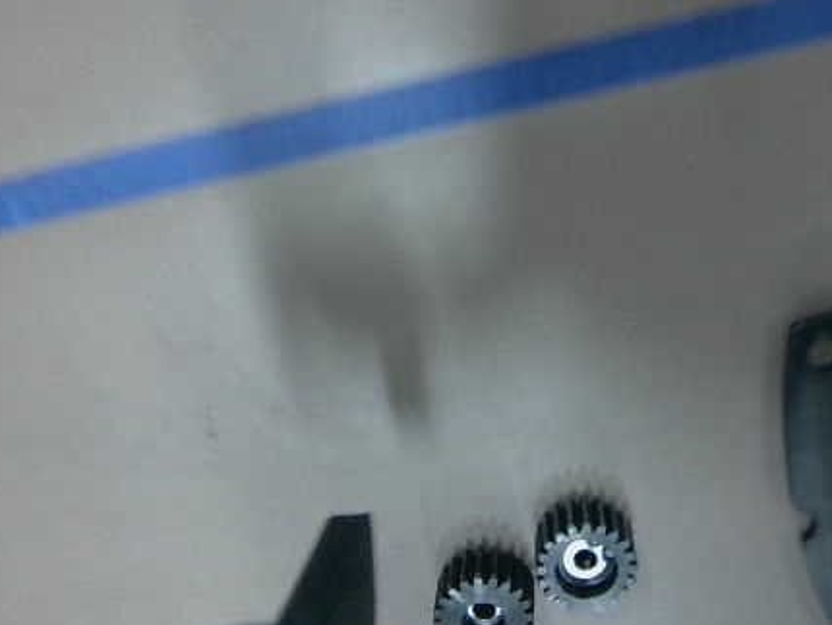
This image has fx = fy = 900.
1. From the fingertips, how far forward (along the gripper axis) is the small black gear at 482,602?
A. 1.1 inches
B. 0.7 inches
A
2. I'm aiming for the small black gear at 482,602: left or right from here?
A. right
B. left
B
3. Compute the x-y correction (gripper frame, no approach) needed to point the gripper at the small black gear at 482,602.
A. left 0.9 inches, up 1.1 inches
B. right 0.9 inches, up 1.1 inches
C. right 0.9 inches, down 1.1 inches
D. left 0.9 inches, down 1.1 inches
D
